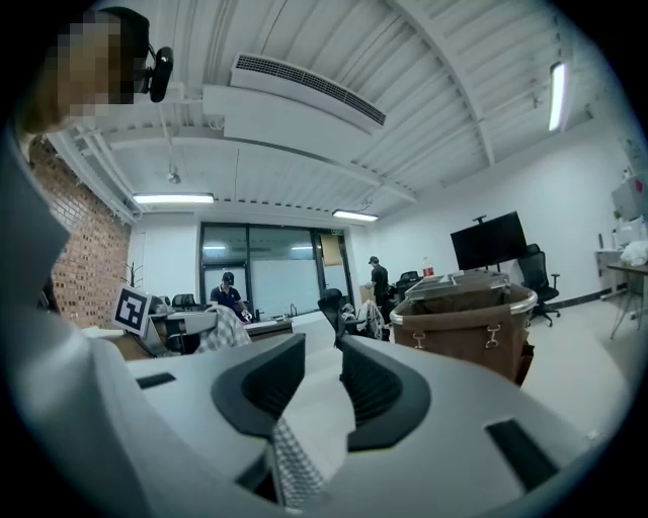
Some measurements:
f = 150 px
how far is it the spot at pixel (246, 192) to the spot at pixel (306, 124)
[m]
1.813 m

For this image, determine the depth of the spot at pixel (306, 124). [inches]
45.6 in

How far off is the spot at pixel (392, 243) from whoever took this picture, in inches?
152.5 in

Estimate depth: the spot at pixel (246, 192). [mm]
2478 mm

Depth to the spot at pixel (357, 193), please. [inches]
120.2 in

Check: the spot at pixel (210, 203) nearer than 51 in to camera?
Nope

